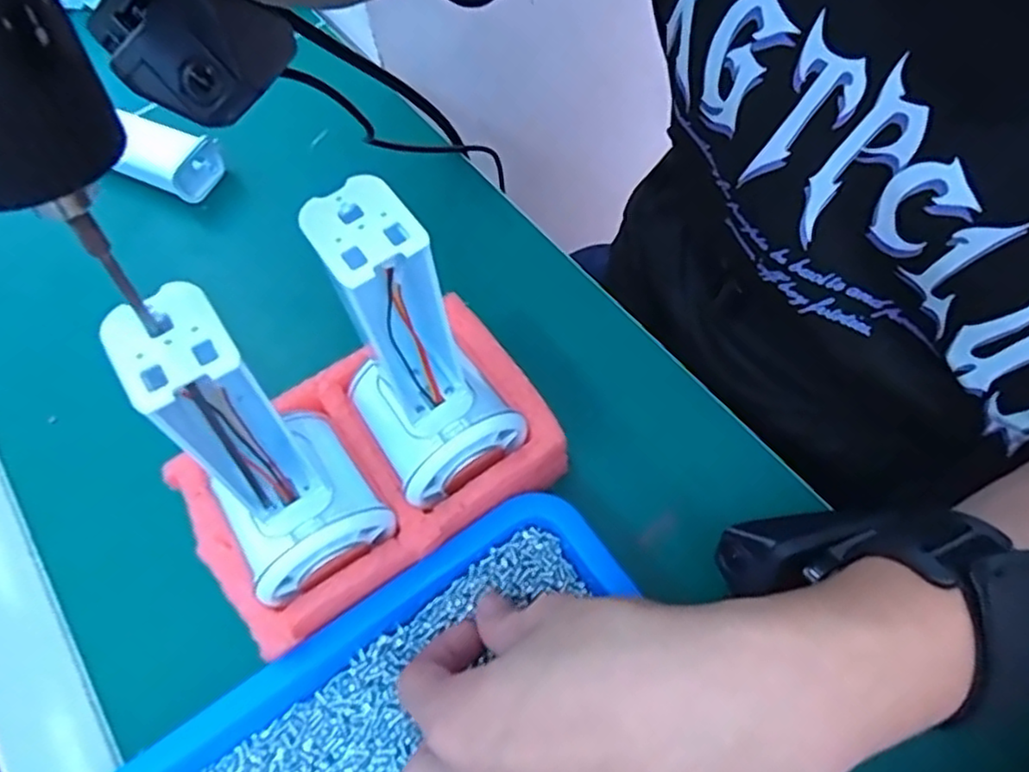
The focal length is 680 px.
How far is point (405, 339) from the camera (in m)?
0.206
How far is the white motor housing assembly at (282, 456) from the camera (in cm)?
21.9
